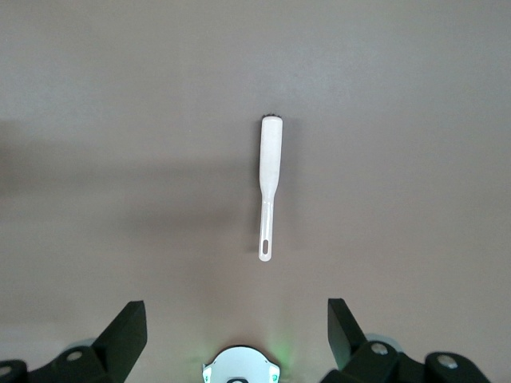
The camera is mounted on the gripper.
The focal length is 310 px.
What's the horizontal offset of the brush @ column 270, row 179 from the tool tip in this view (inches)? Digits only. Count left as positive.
-1.6
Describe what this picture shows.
A long white handled item lies on a plain greyish surface, with parts of a robot gripper visible along the bottom edge.
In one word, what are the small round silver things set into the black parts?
Screws
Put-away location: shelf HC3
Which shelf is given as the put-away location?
Shelf HC3
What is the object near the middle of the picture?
It is a slim white tool, likely a brush, with a slot at the end of its handle.
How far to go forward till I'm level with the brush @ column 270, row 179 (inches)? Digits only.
17.5
